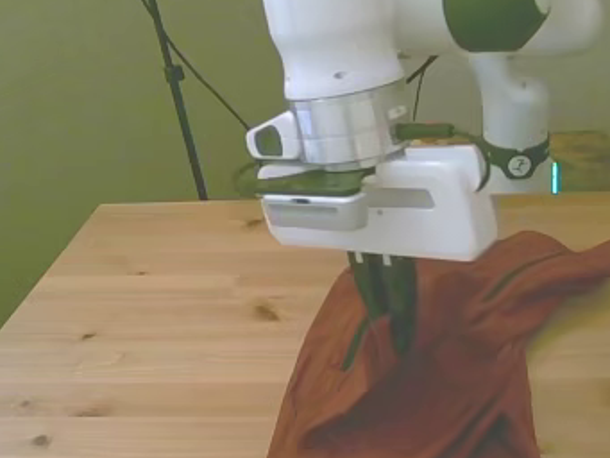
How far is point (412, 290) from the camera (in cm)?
56.5
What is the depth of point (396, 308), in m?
0.556
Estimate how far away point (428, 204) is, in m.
0.491
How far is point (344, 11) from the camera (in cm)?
45.0
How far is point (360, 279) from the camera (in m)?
0.566
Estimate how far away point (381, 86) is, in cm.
49.0
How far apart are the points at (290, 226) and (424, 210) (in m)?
0.137
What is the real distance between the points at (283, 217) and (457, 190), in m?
0.172
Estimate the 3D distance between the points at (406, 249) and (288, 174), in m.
0.109
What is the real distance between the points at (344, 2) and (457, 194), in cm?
14.2
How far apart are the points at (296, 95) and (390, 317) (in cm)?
18.9
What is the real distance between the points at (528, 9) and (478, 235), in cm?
15.8
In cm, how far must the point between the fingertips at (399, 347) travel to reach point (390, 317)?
3.8
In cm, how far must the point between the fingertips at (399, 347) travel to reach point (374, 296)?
5.5
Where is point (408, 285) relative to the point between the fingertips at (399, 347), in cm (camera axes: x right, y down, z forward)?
0.8, -5.4, -3.1
